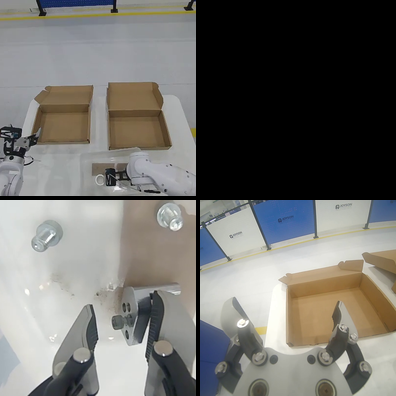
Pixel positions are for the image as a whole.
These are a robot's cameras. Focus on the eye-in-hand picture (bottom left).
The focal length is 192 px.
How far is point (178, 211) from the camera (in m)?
0.10
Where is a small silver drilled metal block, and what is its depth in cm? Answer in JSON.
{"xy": [131, 311], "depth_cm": 12.5}
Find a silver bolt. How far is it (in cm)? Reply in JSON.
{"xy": [45, 236], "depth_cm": 9.8}
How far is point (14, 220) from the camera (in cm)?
10.3
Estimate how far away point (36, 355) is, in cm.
18.3
